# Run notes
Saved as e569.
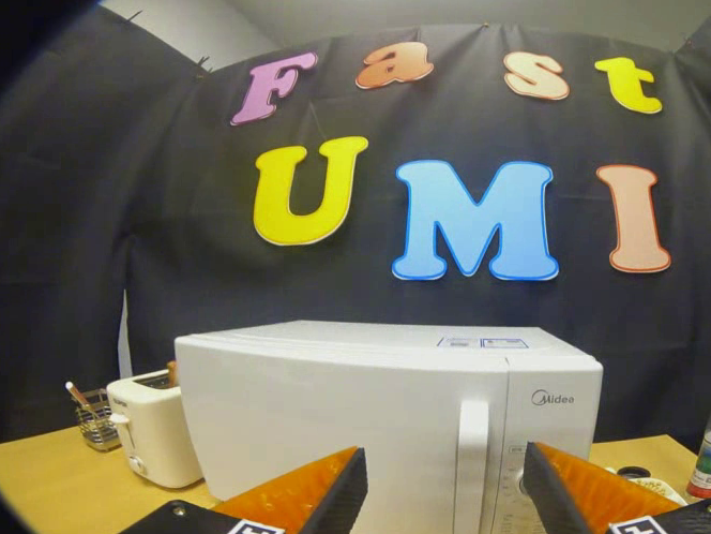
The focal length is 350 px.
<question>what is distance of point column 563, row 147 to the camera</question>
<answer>~67.0 centimetres</answer>
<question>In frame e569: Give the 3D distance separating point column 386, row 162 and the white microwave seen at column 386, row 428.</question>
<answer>~69.8 centimetres</answer>
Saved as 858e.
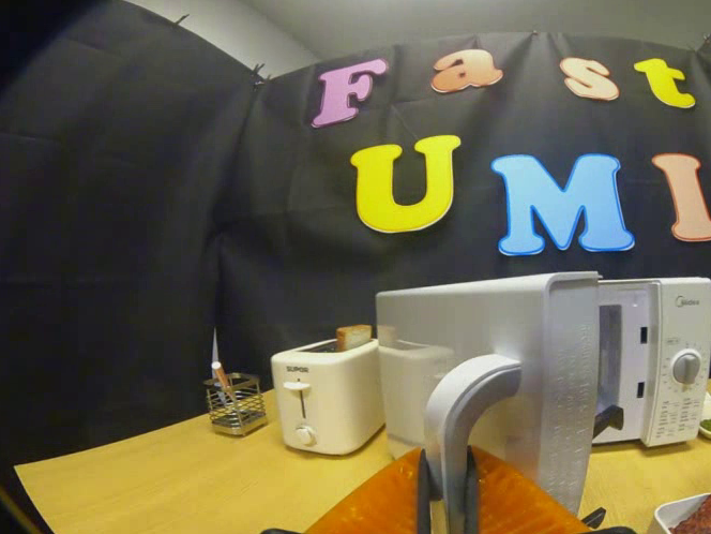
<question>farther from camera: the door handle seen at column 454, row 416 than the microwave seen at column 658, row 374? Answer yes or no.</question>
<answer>no</answer>
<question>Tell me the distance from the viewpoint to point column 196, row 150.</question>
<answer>~105.6 centimetres</answer>
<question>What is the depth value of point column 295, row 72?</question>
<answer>~125.5 centimetres</answer>
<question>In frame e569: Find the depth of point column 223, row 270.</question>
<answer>~87.8 centimetres</answer>
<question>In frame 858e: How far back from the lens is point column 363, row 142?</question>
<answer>~102.5 centimetres</answer>
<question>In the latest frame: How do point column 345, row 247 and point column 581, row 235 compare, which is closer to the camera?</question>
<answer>point column 581, row 235</answer>
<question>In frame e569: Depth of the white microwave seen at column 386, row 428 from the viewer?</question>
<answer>~24.2 centimetres</answer>
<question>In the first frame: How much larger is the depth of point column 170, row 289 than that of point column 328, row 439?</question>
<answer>~66.4 centimetres</answer>
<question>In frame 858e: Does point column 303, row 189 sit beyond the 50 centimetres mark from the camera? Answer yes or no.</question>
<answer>yes</answer>
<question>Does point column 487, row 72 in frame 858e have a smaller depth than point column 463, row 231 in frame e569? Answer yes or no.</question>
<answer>no</answer>
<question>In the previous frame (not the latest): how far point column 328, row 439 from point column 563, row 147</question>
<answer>~80.8 centimetres</answer>
